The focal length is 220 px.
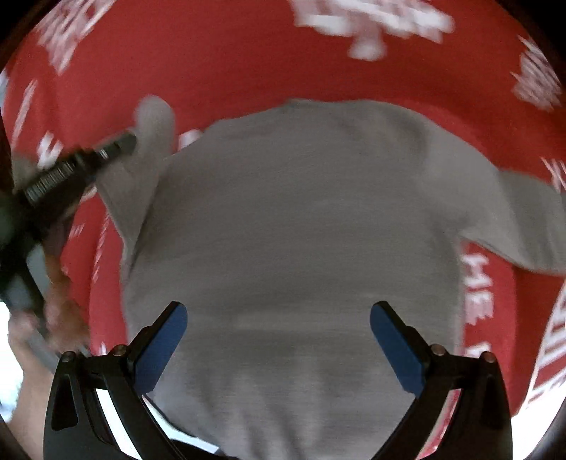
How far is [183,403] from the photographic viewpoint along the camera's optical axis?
213 mm

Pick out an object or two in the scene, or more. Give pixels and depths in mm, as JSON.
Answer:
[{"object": "red cloth", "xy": [247, 64], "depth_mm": 222}]

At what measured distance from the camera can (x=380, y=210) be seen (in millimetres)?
199

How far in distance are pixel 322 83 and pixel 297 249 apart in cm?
24.1

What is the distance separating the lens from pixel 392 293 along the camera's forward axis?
0.569 feet

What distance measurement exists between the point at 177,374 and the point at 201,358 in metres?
0.059

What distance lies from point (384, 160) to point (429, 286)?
14.2 centimetres

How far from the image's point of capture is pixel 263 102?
286 mm

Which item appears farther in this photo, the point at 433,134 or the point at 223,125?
the point at 223,125

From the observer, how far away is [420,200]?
190 millimetres

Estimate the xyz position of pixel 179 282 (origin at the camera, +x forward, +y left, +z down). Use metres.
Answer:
(0.248, 0.123, 0.051)

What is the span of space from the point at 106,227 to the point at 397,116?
1.956 feet

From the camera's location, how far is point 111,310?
31.6 cm

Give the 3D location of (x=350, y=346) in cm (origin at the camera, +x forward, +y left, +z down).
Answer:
(17.5, -6.6, 9.6)

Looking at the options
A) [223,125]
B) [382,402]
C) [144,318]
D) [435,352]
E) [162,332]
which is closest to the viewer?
[435,352]

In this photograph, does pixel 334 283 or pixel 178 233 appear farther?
pixel 178 233

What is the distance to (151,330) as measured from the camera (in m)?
0.084

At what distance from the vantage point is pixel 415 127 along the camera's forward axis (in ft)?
0.673
